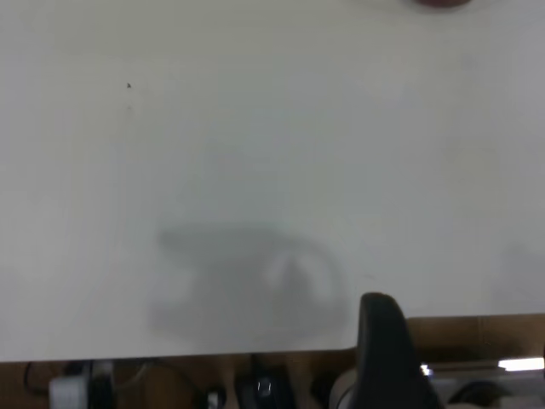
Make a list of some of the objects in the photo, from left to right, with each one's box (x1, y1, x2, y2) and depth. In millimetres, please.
1. black cable: [152, 359, 205, 398]; 1231 mm
2. black power adapter: [235, 355, 295, 409]; 1228 mm
3. black cable: [250, 354, 266, 375]; 1233 mm

